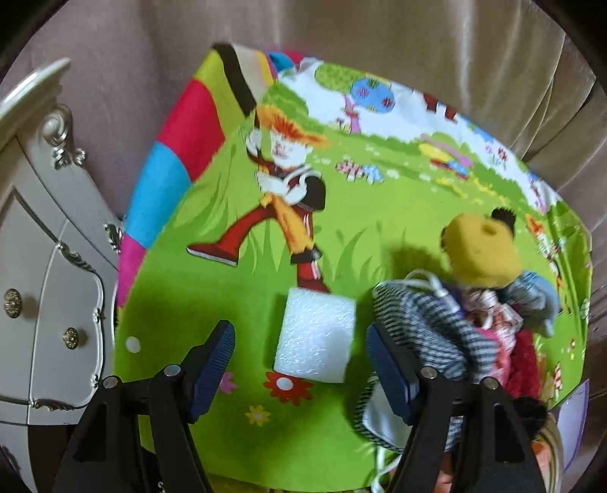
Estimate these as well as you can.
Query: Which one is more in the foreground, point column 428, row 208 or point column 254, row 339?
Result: point column 254, row 339
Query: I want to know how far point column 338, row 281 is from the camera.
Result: 19.7 centimetres
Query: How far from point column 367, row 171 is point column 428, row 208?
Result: 9.4 centimetres
